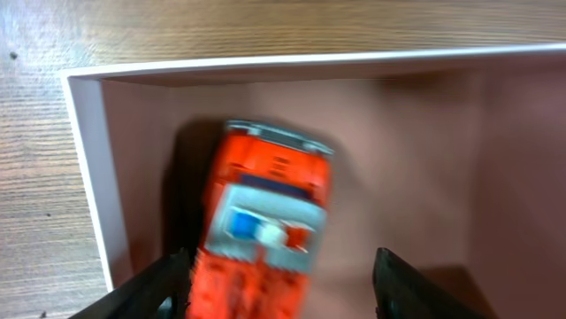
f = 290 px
At what distance from the camera does the surface at (547, 39) appear? Answer in inches. Tell me briefly. Answer: Close to 6.9 in.
From this vantage point, how far off is the surface at (275, 53)? Answer in inches. Tell me briefly. Answer: Depth: 6.3 in.
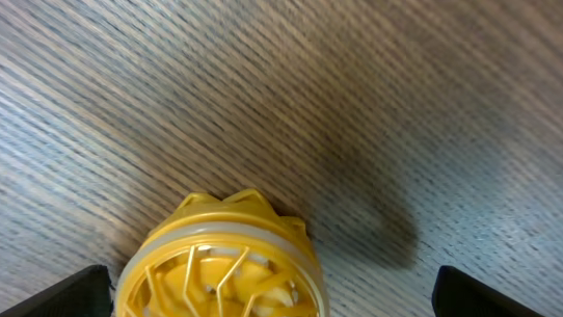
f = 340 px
At what distance from the camera does the surface at (340, 85) appear? Answer in inches. Tell me briefly. Answer: Close to 3.4 in.
From this vantage point, how far off is the surface at (341, 149)? Answer in inches. Tell me briefly. Answer: Depth: 3.6 in.
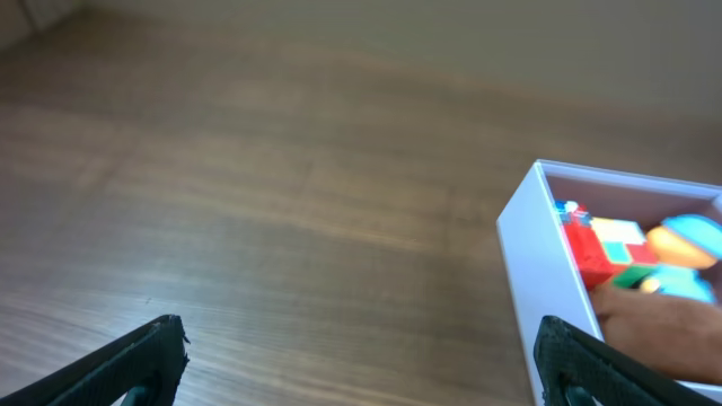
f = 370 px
At what distance from the camera does the surface at (33, 124) appear? Answer in inches. Tell me briefly. Answer: Close to 16.4 in.
From this vantage point, how far off is the surface at (668, 243)? Answer in inches. Tell me briefly. Answer: Depth: 13.1 in.
